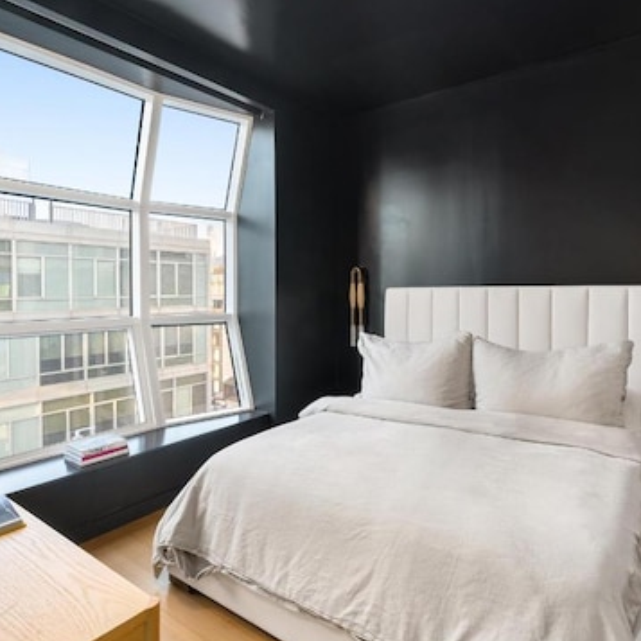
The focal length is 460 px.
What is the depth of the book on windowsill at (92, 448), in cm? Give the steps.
Endpoints: (63, 459), (127, 440)
Real size ~ 37.3 cm
Size in pixels = sqrt((127 - 63)**2 + (459 - 440)**2) = 67 px
Depth = focal length * real size / size in pixels = 460 * 37.3 / 67 = 256.1 cm
